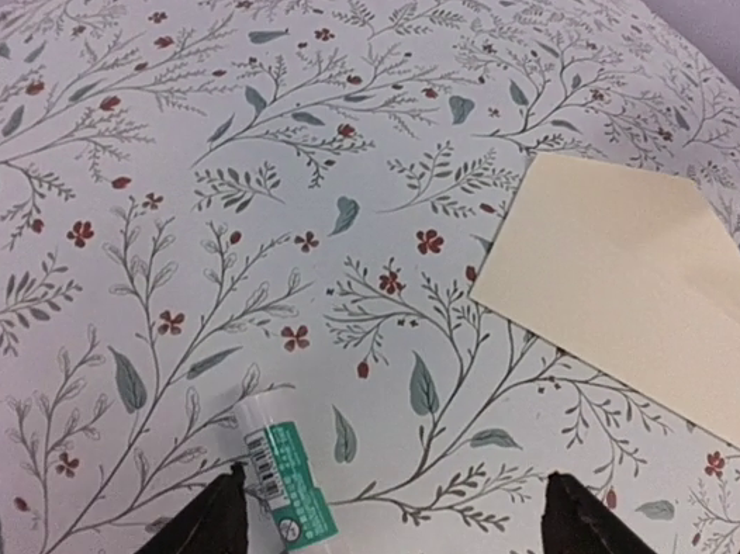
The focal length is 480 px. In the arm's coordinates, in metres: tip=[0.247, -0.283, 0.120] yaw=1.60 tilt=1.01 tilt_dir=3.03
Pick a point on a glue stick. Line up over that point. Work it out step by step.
Glue stick: at (277, 457)
Spot straight below the gripper: (339, 510)
Error right in the picture ≈ -0.028 m
Error up in the picture ≈ 0.019 m
Picture right, in the arm's axes = (cos(yaw), sin(yaw)) = (cos(1.60), sin(1.60)) = (-0.029, 1.000)
Picture up, in the arm's axes = (-sin(yaw), cos(yaw)) = (-1.000, -0.029)
Move = error right * picture right + error up * picture up = -0.028 * (-0.029, 1.000) + 0.019 * (-1.000, -0.029) = (-0.018, -0.029) m
New position = tip + move = (0.247, -0.283) + (-0.018, -0.029) = (0.229, -0.312) m
Length of the move = sqrt((-0.018)^2 + (-0.029)^2) = 0.034 m
Already lined up (within 0.02 m)? 0.034 >= 0.02, so no
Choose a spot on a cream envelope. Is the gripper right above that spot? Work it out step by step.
Cream envelope: at (615, 263)
Spot straight below the gripper: (339, 510)
Error right in the picture ≈ 0.171 m
Error up in the picture ≈ 0.144 m
Picture right, in the arm's axes = (cos(yaw), sin(yaw)) = (cos(1.60), sin(1.60)) = (-0.029, 1.000)
Picture up, in the arm's axes = (-sin(yaw), cos(yaw)) = (-1.000, -0.029)
Move = error right * picture right + error up * picture up = 0.171 * (-0.029, 1.000) + 0.144 * (-1.000, -0.029) = (-0.149, 0.167) m
New position = tip + move = (0.247, -0.283) + (-0.149, 0.167) = (0.098, -0.116) m
Length of the move = sqrt((-0.149)^2 + 0.167^2) = 0.224 m
Lined up (within 0.02 m)? 0.224 >= 0.02, so no
